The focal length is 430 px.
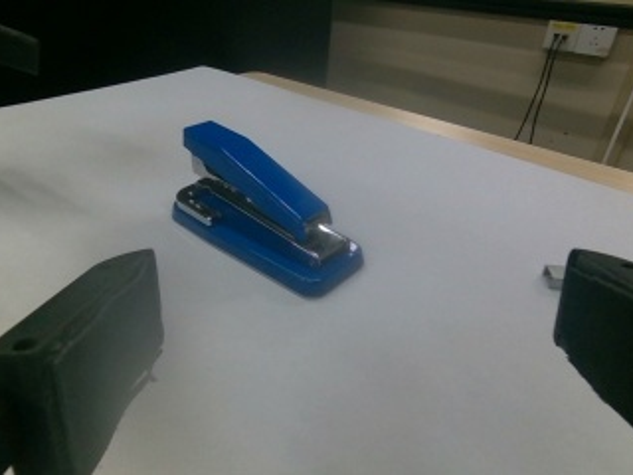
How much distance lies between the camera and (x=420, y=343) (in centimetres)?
20.6

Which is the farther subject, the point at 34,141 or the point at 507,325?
the point at 34,141

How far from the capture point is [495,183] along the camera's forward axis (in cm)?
34.6

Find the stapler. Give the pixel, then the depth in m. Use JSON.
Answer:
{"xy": [264, 206], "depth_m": 0.244}

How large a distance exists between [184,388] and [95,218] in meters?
0.164

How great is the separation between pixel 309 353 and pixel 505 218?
183mm

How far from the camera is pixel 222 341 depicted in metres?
0.204

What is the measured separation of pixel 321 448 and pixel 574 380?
116mm

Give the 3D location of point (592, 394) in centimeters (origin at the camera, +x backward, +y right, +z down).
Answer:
(-18.3, 11.8, 6.8)

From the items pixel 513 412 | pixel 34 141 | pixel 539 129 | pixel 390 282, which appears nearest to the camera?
pixel 513 412

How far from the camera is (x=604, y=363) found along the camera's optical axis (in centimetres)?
7.8

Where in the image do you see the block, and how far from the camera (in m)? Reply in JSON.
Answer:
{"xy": [552, 276], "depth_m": 0.238}

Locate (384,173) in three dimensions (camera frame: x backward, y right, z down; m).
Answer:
(-0.358, 0.057, -0.053)

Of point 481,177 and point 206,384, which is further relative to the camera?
point 481,177

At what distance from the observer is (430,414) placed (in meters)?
0.174

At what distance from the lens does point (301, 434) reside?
0.545 ft

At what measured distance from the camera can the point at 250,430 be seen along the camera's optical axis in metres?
0.167

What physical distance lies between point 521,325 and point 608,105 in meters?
1.336

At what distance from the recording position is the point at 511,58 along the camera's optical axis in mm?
1314
